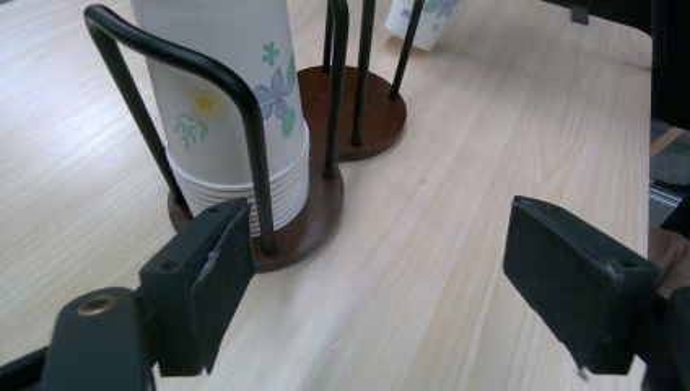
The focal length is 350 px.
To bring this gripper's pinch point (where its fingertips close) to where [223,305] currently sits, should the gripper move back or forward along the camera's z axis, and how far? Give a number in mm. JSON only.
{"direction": "back", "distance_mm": 34}

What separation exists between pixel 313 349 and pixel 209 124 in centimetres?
11.7

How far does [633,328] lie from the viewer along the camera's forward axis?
0.207 ft

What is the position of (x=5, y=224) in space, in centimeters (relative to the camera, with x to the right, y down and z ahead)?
(-19.7, 1.6, 20.4)

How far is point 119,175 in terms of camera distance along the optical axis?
0.232 m

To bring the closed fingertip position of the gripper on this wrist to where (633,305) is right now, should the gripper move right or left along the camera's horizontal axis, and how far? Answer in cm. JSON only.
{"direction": "right", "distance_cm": 4.2}

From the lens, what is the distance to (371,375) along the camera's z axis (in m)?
0.171

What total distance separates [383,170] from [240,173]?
12.2 cm

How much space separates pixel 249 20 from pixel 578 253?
4.53 inches

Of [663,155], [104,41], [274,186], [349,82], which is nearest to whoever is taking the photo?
[104,41]

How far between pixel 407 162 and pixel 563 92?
7.63 inches

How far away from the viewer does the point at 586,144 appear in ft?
0.952

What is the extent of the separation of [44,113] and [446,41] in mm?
367

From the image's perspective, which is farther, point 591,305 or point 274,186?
point 274,186

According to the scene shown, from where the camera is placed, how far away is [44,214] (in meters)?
0.209

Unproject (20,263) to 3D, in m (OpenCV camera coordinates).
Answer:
(-0.177, 0.037, 0.191)

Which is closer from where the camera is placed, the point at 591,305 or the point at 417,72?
the point at 591,305

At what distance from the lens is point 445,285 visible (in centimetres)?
20.3

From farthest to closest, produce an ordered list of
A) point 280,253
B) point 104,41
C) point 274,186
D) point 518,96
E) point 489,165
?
1. point 518,96
2. point 489,165
3. point 280,253
4. point 274,186
5. point 104,41

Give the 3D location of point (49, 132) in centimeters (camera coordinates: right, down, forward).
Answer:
(-21.1, -4.5, 25.0)

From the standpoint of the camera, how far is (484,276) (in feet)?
0.684

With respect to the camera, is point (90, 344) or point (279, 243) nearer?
point (90, 344)

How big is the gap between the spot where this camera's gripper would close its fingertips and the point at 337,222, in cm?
10.1

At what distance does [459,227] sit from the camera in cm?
22.9

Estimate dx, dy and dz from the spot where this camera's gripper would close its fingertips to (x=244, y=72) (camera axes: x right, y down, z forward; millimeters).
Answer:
(-46, -52, 14)

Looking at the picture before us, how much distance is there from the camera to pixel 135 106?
5.80 inches

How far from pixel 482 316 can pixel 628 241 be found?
4.92 inches
